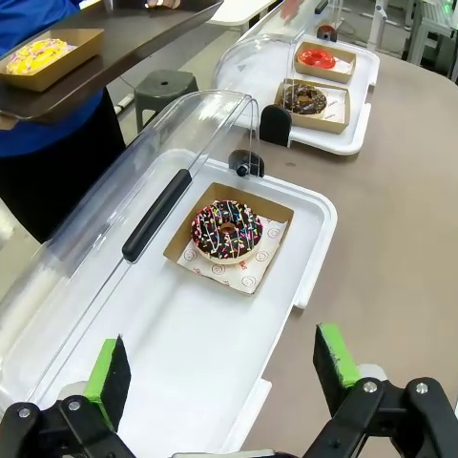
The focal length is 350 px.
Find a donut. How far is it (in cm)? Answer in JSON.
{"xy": [226, 229], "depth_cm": 44.8}
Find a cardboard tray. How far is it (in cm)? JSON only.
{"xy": [333, 75], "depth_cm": 68.6}
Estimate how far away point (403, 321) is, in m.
0.403
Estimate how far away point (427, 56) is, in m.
2.021
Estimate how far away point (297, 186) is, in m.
0.504
